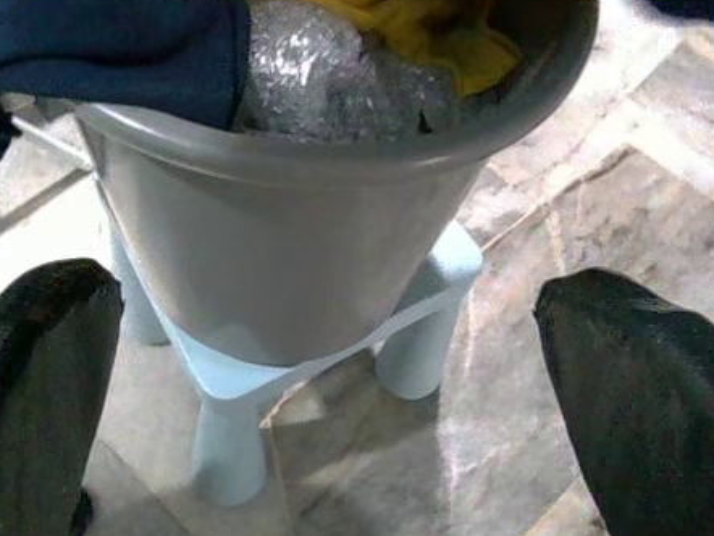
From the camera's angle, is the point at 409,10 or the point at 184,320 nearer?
the point at 409,10

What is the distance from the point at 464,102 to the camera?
327 millimetres

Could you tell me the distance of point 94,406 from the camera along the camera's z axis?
0.094 m

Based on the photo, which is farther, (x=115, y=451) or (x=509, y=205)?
(x=509, y=205)

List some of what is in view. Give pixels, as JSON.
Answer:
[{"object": "bucket", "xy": [289, 246]}]

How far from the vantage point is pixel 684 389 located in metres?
0.070

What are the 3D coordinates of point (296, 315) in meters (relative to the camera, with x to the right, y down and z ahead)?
(-0.041, 0.032, 0.434)

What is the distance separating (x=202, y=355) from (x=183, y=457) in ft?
0.894

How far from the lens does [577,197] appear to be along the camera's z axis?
1044 millimetres

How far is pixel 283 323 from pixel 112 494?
16.07 inches

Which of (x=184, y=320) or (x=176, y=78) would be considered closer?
(x=176, y=78)

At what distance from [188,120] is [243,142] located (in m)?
0.026

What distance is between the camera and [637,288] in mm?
90

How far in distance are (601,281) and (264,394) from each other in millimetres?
472

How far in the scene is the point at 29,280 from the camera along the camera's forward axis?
3.25 inches

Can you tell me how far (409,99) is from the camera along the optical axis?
300 millimetres

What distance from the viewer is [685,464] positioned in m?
0.068

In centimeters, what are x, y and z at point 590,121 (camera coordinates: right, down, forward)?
(39.2, -24.6, 113.8)
